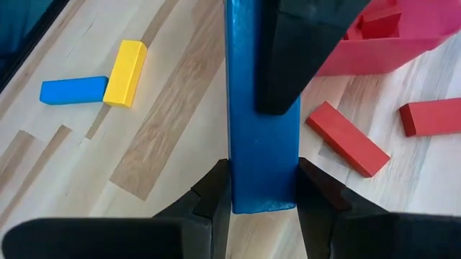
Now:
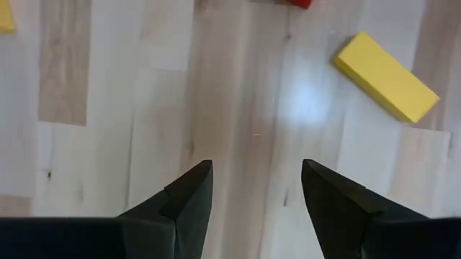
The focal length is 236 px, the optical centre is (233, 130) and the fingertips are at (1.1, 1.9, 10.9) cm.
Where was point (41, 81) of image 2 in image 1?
[128, 150]
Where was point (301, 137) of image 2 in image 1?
out of view
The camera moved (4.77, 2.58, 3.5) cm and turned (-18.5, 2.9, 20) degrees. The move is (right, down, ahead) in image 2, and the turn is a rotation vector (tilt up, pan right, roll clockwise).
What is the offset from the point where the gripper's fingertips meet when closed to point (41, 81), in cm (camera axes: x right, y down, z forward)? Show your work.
Match in image 1: (128, 150)
Lens distortion: small
Corrected for the turn = (128, 150) rotated by (18.5, -2.9, -20) degrees = (114, 112)
Parallax in x = 114 − 41 = 73 px
Pixels from centre = 114 − 233 = -119 px
Depth = (focal length × move right − pixels from centre × move ahead) ÷ parallax = (236 × 4.77 − (-119) × 3.5) ÷ 73 = (1125.72 − (-416.5)) ÷ 73 = 1542.22 ÷ 73 = 21.1 cm
Right of the camera ≈ -17.4 cm
Down from the camera ≈ -4.5 cm
Offset = (right, down, depth) − fingertips = (-17.4, -4.5, 21.1) − (1.1, 1.9, 10.9) = (-18.5, -6.4, 10.2) cm
If I closed now, would that point be between the fingertips? no
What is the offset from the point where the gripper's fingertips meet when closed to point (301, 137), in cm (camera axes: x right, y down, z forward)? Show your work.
Match in image 1: out of view, so can't triangulate
Depth ≈ 19.1 cm
Right of the camera = (x − centre x) × depth ÷ focal length = (301 − 233) × 19.1 ÷ 236 = 5.5 cm
Down from the camera = (y − centre y) × depth ÷ focal length = (137 − 130) × 19.1 ÷ 236 = 0.6 cm
Offset = (right, down, depth) − fingertips = (5.5, 0.6, 19.1) − (1.1, 1.9, 10.9) = (4.4, -1.3, 8.2) cm
If I closed now, would that point be between the fingertips? no
